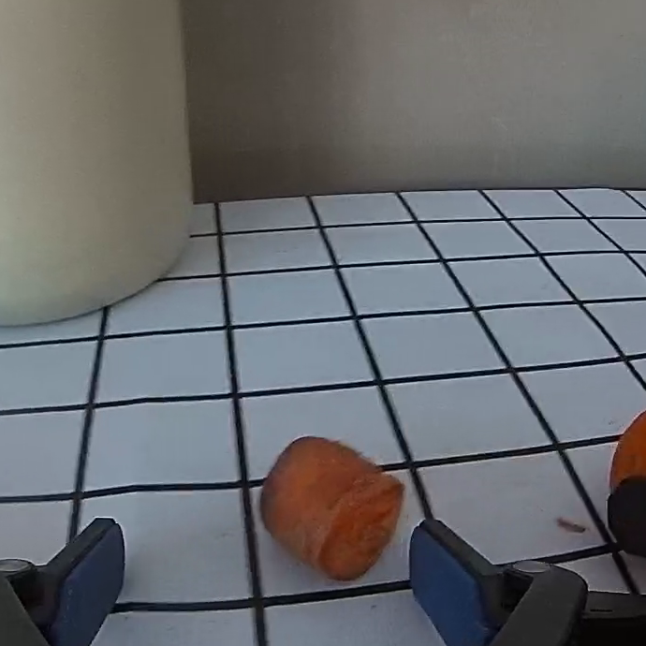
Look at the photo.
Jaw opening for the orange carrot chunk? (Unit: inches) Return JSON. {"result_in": 1.3}
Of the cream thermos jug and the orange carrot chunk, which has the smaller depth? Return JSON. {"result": "orange carrot chunk"}
